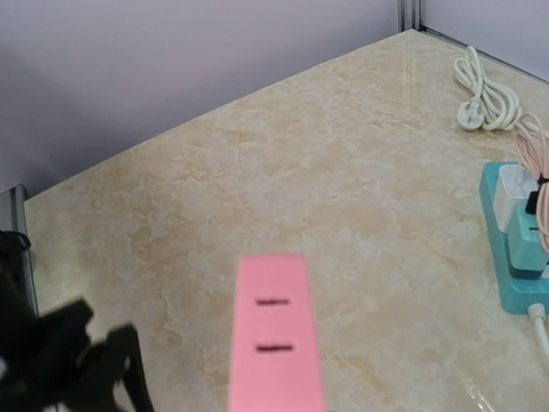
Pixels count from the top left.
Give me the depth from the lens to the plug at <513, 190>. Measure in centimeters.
32.3 centimeters
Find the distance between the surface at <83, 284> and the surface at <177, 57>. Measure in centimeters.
36.0 centimeters
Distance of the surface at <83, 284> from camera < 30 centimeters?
No
